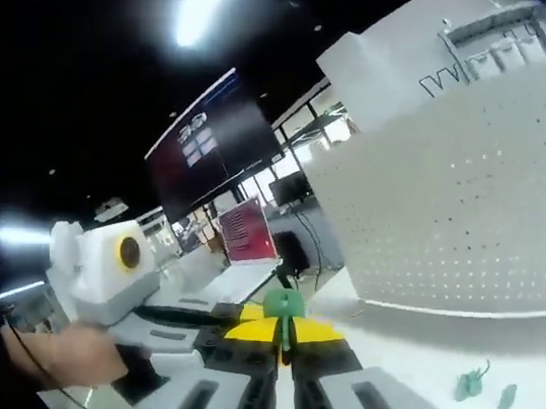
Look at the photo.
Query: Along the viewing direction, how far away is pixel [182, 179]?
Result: 30.9 in.
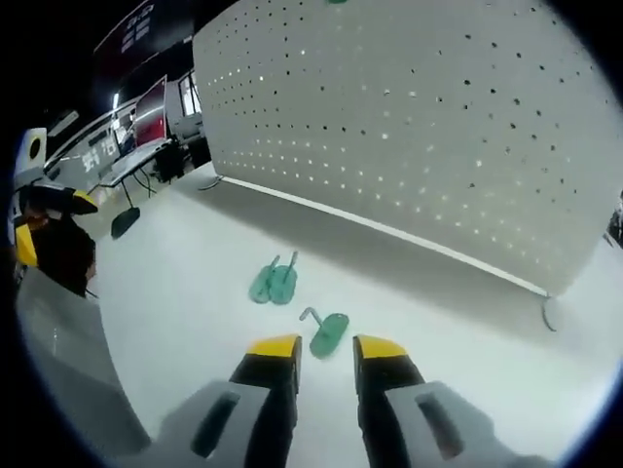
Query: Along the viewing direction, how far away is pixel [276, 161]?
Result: 11.9 in.
